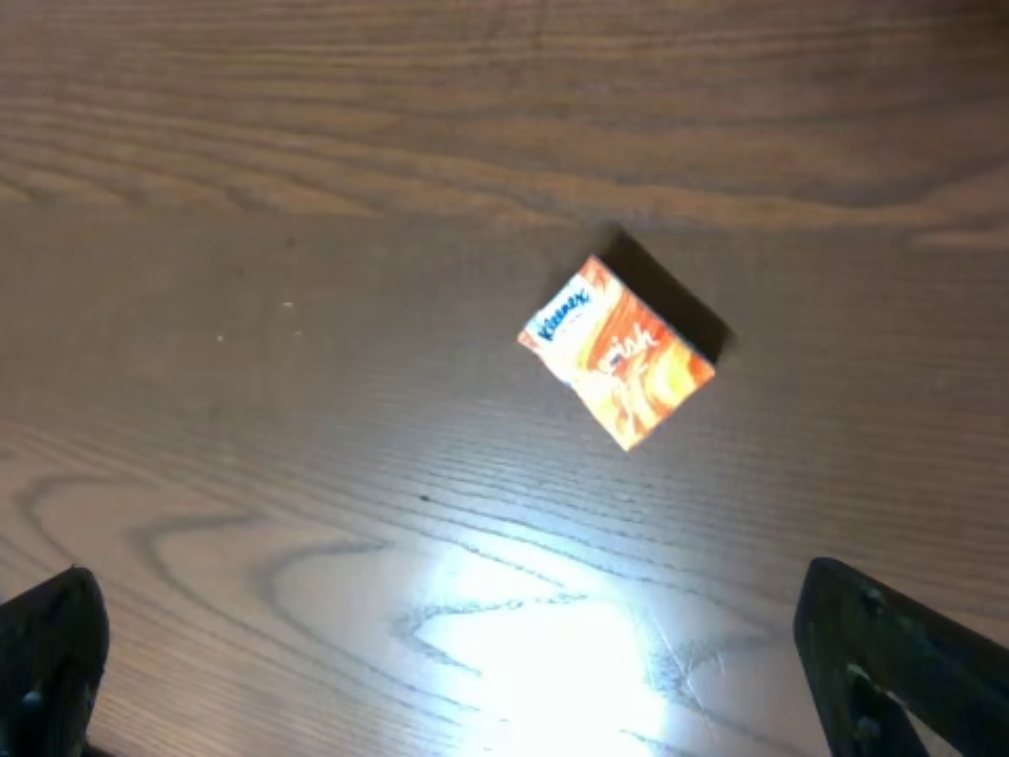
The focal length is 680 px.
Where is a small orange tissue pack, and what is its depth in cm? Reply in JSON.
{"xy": [602, 339], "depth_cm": 29.5}
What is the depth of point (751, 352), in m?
0.30
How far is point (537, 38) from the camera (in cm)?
33.0
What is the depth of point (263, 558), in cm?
41.2
